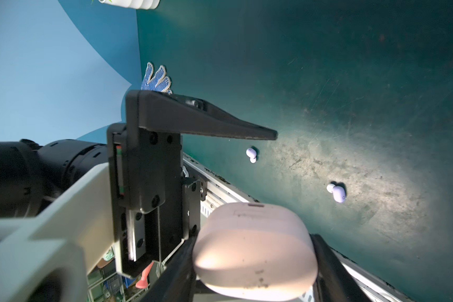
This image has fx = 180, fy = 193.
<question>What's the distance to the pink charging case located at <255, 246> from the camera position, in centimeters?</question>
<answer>7.8 centimeters</answer>
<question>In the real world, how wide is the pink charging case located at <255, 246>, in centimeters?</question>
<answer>5.5 centimeters</answer>
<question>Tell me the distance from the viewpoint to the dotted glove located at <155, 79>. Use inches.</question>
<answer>21.1 inches</answer>
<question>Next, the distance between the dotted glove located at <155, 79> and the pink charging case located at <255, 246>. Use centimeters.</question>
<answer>58.2 centimeters</answer>
